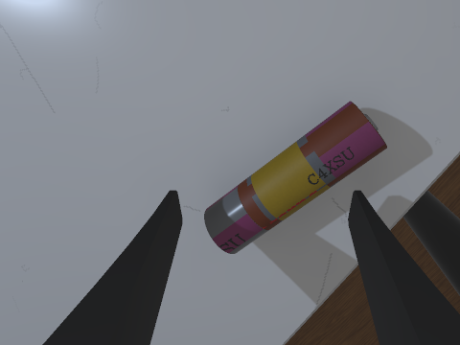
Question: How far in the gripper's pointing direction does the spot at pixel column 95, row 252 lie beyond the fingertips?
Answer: 0.011 m

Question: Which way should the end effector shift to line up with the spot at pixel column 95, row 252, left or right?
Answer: Left

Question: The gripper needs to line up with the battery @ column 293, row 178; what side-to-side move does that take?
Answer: 0.010 m to the right

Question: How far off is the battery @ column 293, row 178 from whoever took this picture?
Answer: 0.105 m

